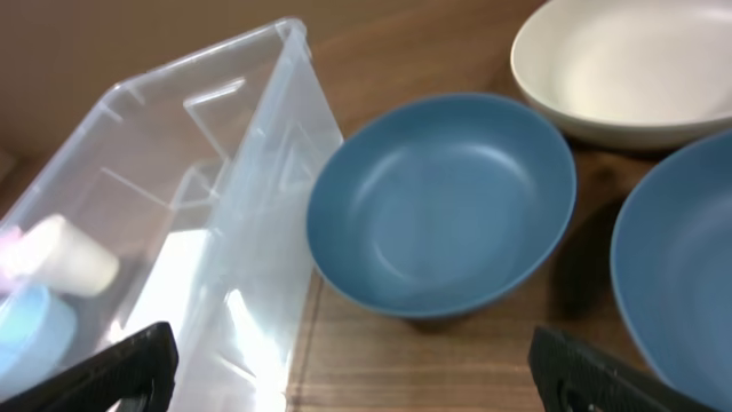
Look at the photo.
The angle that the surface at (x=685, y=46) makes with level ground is 3°.
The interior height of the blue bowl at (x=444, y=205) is 45 millimeters.
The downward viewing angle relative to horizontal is 47°.
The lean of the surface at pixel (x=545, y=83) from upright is 40°.
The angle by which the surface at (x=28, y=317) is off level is 19°.
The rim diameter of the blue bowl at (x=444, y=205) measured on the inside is 193 millimeters.
